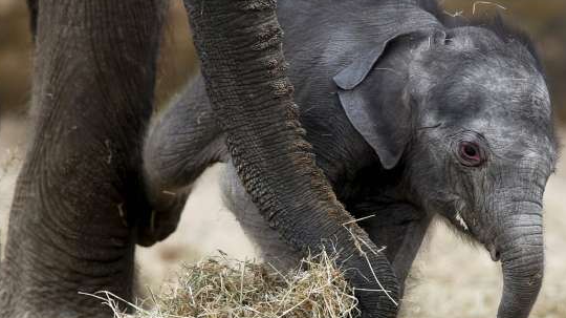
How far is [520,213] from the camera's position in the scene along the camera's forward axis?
7801mm

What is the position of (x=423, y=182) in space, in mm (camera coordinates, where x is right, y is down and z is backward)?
(429, 70, -8641)

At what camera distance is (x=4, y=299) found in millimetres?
10573

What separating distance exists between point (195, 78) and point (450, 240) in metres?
8.01

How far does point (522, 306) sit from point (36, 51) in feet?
10.7

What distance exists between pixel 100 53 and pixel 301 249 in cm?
206

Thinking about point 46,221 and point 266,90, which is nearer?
point 266,90

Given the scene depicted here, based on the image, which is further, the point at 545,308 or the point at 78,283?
the point at 545,308

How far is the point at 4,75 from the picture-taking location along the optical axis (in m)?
24.2

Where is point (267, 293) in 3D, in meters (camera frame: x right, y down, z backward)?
(-0.04, 0.39, -8.23)

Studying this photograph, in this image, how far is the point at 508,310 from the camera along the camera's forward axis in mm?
7583

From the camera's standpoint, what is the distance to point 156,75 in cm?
1041

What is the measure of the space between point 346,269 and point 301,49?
1483 millimetres

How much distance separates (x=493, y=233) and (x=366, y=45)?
1.24 m

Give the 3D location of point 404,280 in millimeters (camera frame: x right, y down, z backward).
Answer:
(398, 400, -9329)

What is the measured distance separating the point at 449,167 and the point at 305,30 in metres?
1.05

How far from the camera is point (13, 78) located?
24218 mm

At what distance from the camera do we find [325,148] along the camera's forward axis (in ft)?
28.6

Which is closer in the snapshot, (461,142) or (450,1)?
(461,142)

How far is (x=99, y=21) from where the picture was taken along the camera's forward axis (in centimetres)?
979

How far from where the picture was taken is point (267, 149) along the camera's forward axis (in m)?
7.95

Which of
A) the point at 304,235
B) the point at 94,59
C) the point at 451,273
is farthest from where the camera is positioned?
the point at 451,273

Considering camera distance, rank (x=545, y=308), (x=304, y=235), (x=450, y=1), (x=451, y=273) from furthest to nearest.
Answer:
(x=450, y=1) → (x=451, y=273) → (x=545, y=308) → (x=304, y=235)
